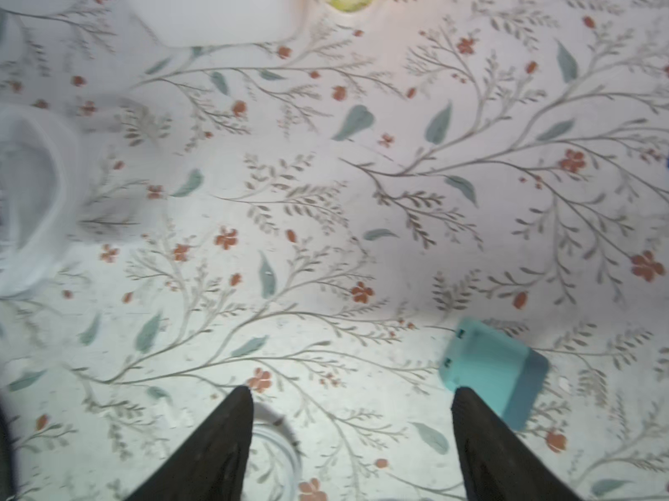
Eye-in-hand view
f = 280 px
Prompt: Find which of the thin white coil at pixel (280, 444) and the teal adapter at pixel (493, 372) is closer to the robot's fingertips.
Response: The teal adapter

